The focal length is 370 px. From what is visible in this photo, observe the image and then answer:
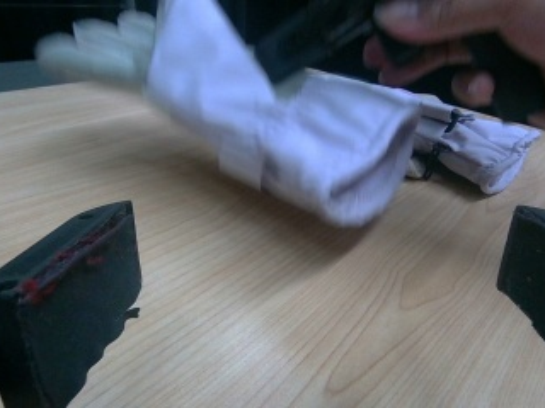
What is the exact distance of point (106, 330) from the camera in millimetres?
80

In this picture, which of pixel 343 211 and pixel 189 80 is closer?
pixel 343 211

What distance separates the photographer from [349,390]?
139 mm

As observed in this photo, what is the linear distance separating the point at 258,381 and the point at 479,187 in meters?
0.235

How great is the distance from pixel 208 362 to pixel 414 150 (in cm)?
23.5

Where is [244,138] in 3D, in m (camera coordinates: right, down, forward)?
(-0.015, -0.035, 0.198)

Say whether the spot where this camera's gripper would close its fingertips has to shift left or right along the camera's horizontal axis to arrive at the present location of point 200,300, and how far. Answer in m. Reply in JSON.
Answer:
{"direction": "left", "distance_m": 0.047}

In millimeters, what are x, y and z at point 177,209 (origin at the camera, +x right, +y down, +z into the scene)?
(-60, 4, 237)

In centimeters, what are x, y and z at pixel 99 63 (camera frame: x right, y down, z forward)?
(-11.2, -9.2, 24.4)

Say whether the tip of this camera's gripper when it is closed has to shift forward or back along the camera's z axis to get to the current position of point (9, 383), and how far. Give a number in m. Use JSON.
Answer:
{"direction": "back", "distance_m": 0.052}

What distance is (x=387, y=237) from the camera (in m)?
0.224

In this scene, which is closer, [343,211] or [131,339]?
[131,339]

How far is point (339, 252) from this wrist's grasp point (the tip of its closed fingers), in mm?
101

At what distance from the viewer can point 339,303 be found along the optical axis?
0.176 metres

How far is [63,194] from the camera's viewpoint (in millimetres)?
246

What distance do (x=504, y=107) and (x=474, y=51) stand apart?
32 mm

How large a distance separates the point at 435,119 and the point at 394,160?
0.372 ft

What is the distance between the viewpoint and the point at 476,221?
24.3 cm

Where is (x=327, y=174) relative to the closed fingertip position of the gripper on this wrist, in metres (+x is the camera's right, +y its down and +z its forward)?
(0.014, -0.022, 0.067)

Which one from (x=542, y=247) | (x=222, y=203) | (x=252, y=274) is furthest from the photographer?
(x=222, y=203)

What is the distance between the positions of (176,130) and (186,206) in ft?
0.446

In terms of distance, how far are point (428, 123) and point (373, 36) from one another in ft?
0.397

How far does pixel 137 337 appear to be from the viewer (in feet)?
0.509

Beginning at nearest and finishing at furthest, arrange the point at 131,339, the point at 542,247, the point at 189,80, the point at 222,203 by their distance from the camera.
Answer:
the point at 542,247 < the point at 131,339 < the point at 189,80 < the point at 222,203

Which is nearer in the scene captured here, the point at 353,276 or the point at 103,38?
the point at 353,276

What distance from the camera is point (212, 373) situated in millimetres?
143

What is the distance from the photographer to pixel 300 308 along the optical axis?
17.3 cm
